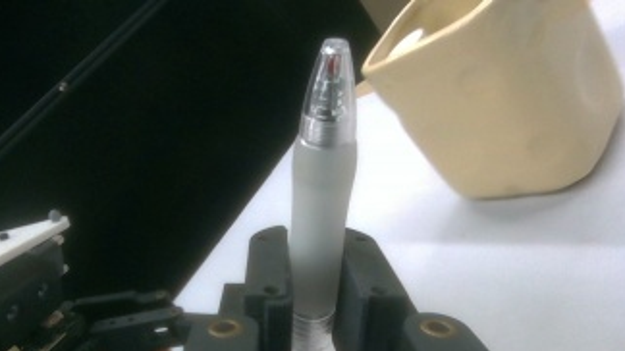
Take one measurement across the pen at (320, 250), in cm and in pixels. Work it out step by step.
True size ≈ 1.0 cm
Edge pixels: (289, 249), (341, 252)
Apparent size = √((341 - 289)² + (252 - 249)²) = 52 px
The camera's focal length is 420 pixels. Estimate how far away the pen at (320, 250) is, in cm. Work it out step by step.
Depth = focal length × true size / apparent size = 420 × 1.0 / 52 = 8.1 cm
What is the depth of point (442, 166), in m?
0.250
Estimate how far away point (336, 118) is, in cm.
7.1
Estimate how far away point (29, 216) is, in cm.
111.8
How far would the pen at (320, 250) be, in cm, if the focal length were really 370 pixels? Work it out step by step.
Depth = focal length × true size / apparent size = 370 × 1.0 / 52 = 7.1 cm
